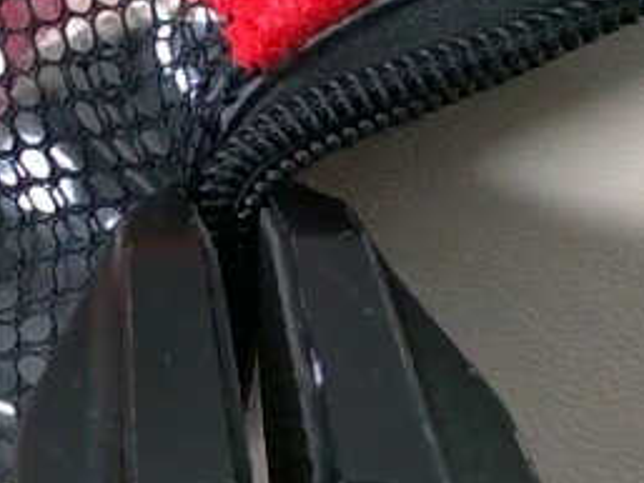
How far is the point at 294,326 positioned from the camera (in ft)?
0.241

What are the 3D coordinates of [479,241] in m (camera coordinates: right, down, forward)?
(0.016, 0.000, 0.106)

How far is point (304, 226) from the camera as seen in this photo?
0.080 meters

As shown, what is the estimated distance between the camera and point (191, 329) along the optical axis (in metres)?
0.071

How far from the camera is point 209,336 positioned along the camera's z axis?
71 mm

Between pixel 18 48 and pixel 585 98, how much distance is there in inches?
2.27

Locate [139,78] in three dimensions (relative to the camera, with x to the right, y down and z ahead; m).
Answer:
(-0.018, -0.016, 0.096)

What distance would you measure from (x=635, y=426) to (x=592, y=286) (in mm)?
13

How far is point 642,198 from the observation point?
0.335 ft

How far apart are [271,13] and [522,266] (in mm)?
37

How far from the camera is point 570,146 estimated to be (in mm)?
104

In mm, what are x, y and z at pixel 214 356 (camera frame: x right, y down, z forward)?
(-8, 8, 70)

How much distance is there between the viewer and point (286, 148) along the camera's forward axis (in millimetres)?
86

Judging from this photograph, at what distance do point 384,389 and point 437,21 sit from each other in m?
0.031

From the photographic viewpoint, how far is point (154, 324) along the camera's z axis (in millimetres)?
71

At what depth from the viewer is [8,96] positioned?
101mm
